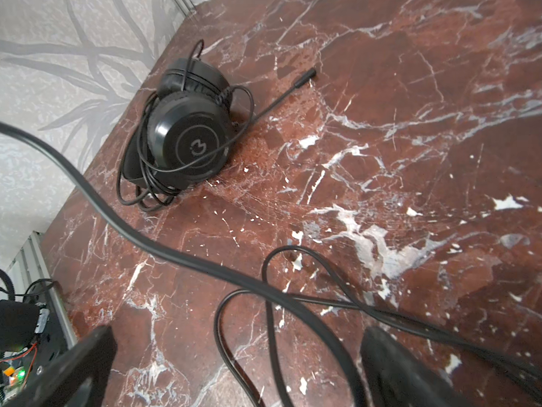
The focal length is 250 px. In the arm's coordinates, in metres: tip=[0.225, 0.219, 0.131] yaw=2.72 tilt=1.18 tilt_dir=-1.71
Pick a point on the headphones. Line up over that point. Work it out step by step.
Headphones: at (185, 134)
Spot straight below the gripper: (329, 358)
Error right in the picture ≈ -0.090 m
Error up in the picture ≈ 0.198 m
Picture right, in the arm's axes = (cos(yaw), sin(yaw)) = (cos(2.72), sin(2.72)) = (-0.912, 0.409)
Picture up, in the arm's axes = (-sin(yaw), cos(yaw)) = (-0.409, -0.912)
Move = error right × picture right + error up × picture up = -0.090 × (-0.912, 0.409) + 0.198 × (-0.409, -0.912) = (0.001, -0.217) m
New position = tip + move = (0.225, 0.219) + (0.001, -0.217) = (0.226, 0.002) m
Distance to move = √(0.001² + (-0.217)²) = 0.217 m
Lined up before moving (within 0.02 m)? 0.217 ≥ 0.02, so no
